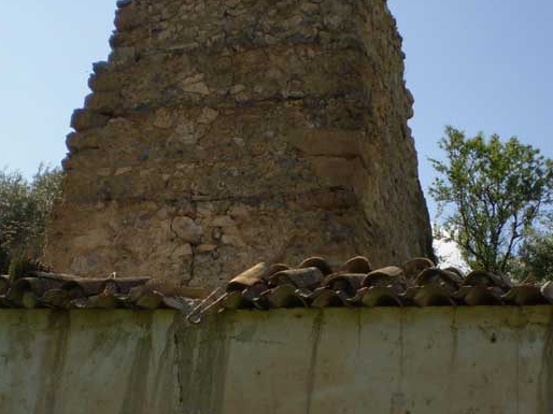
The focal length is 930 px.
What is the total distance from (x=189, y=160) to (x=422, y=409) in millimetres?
4070

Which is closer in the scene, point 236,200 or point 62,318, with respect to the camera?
point 62,318

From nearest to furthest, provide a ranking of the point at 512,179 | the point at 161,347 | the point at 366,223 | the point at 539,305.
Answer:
the point at 539,305 → the point at 161,347 → the point at 366,223 → the point at 512,179

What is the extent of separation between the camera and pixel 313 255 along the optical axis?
782 centimetres

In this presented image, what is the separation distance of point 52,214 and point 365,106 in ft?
10.4

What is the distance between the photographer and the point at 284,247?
7889 millimetres

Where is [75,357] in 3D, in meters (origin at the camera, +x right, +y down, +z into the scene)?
(-1.36, 1.02, 6.20)

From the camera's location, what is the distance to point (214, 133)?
859 cm

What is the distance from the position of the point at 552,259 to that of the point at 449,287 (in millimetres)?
8842

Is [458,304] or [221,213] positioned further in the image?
[221,213]

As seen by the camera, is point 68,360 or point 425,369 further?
point 68,360

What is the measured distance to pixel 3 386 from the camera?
6308 mm

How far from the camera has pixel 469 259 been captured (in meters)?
13.9

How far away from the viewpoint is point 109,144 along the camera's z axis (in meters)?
8.96

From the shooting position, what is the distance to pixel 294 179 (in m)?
8.12

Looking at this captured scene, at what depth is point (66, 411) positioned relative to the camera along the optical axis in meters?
6.10

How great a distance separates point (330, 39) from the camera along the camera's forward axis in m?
8.66

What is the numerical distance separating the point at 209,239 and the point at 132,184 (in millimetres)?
1018

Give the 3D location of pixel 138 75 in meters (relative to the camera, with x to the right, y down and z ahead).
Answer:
(-1.36, -1.29, 9.19)

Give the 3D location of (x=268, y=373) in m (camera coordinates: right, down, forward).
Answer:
(-0.05, 1.03, 5.66)

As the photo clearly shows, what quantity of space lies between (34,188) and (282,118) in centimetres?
1016

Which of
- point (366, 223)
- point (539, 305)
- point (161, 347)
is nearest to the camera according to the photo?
point (539, 305)

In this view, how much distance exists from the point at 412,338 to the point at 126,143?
4424mm
